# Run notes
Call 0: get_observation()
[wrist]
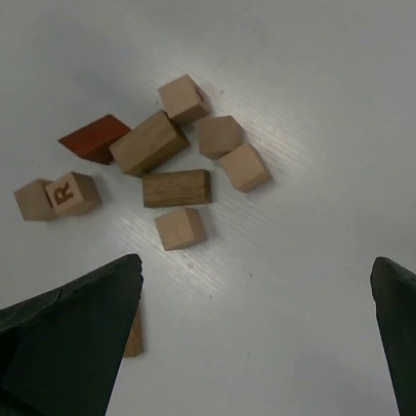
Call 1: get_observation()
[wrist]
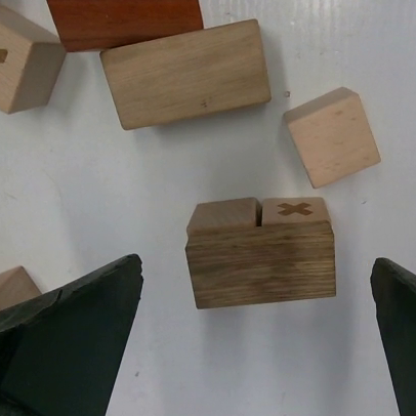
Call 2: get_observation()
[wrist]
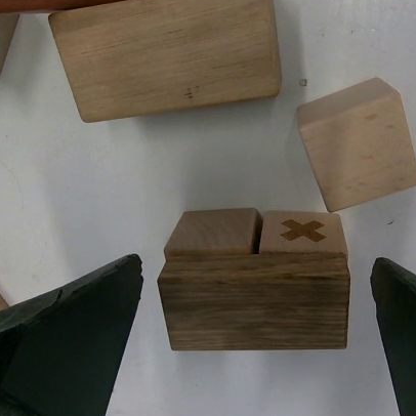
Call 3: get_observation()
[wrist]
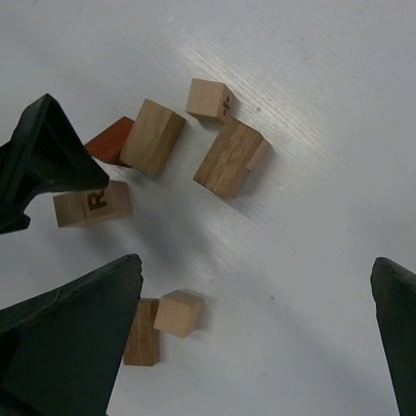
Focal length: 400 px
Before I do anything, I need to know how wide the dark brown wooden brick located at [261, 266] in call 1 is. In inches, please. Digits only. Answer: 1.3
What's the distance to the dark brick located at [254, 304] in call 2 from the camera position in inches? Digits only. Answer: 5.0
